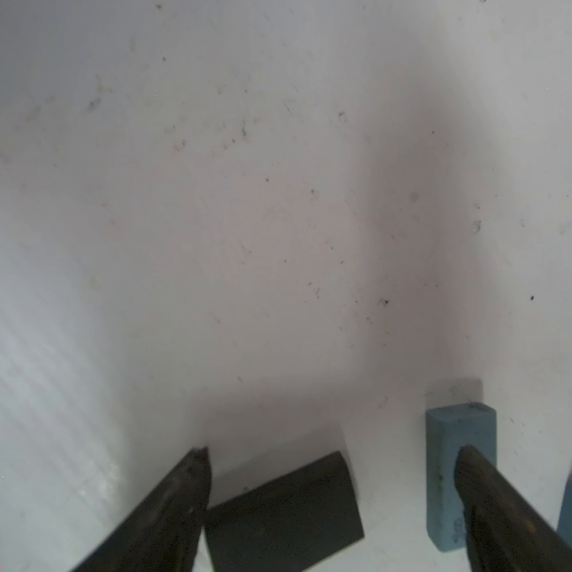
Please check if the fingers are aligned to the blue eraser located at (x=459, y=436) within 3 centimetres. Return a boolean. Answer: False
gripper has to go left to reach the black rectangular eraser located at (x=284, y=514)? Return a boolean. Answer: True
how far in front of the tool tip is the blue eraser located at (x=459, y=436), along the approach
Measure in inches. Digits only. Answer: 0.6
